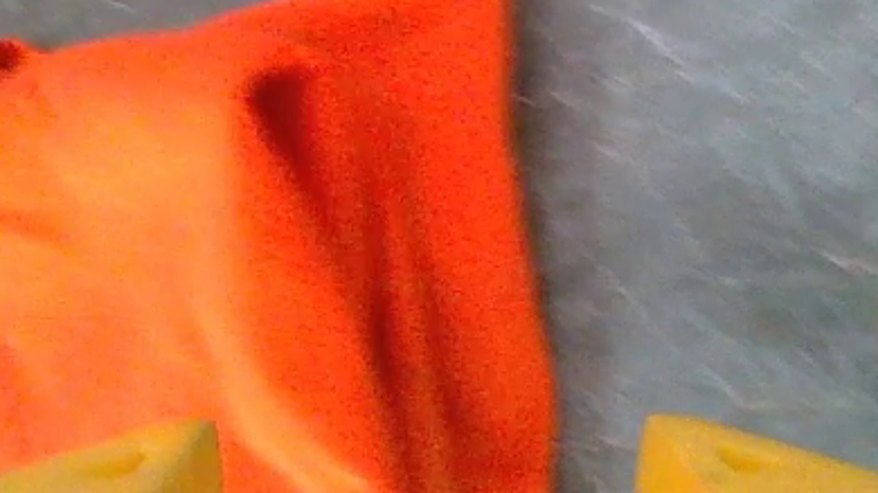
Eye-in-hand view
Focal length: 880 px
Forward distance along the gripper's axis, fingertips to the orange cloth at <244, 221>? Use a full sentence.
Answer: The approach depth from the fingertips to the orange cloth at <244, 221> is about 0.042 m.
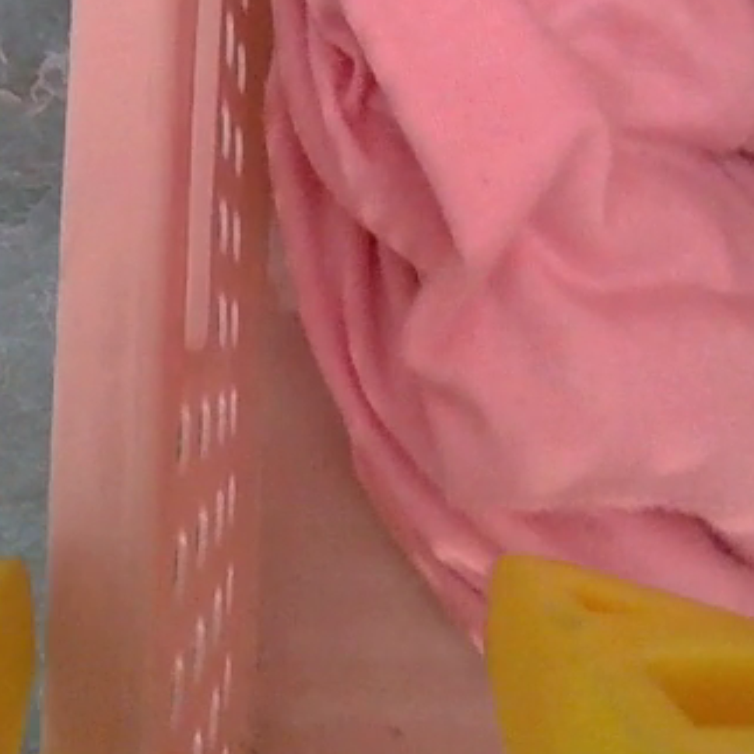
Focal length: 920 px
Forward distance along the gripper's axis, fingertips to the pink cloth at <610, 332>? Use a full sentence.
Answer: The approach depth from the fingertips to the pink cloth at <610, 332> is about 0.037 m.
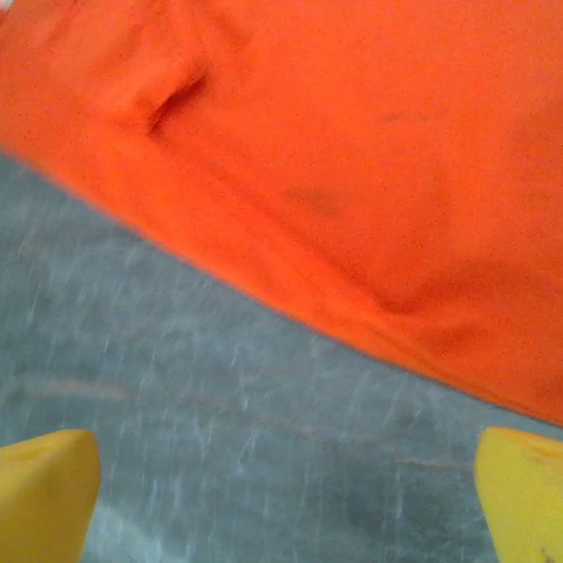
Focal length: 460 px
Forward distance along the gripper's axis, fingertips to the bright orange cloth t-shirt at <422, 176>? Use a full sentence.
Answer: The approach depth from the fingertips to the bright orange cloth t-shirt at <422, 176> is about 0.185 m.
